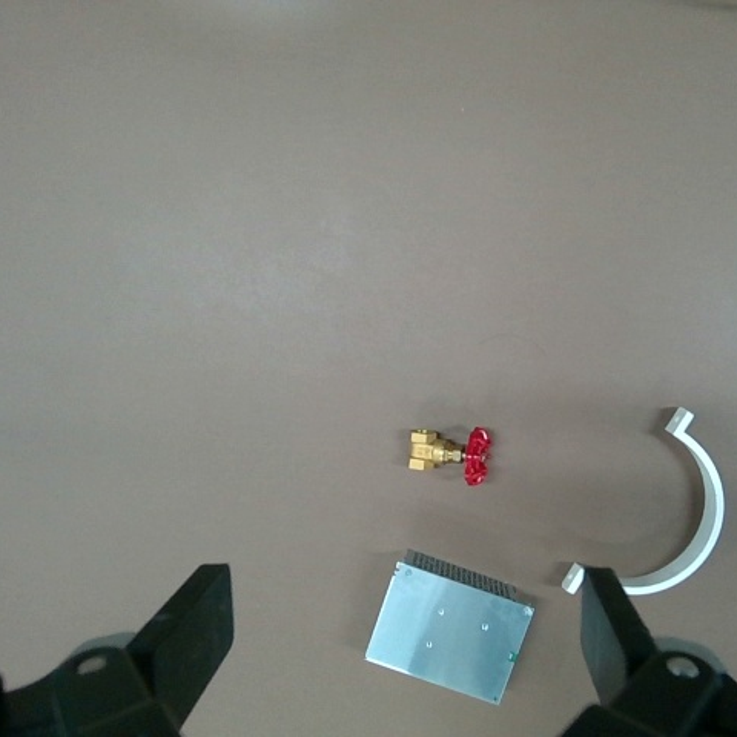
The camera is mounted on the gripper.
Which way across the photo must the grey metal box near (450, 628) be dragged so that it reaches the white curved clip near (696, 551)? Answer right or left.
=> right
Looking at this image, is the grey metal box near (450, 628) too wide for a gripper whose fingers open to 7 cm? Answer yes or no.
=> yes
